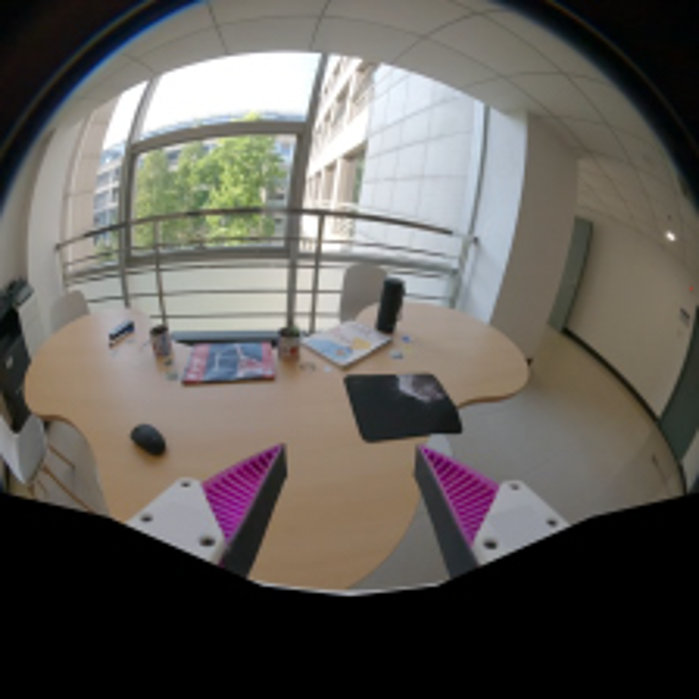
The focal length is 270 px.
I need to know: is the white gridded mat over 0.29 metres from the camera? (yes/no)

I can't see the white gridded mat here.

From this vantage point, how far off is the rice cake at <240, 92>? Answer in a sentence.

I don't see any rice cake in this image.

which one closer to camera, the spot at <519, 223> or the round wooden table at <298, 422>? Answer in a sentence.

That's the round wooden table at <298, 422>.

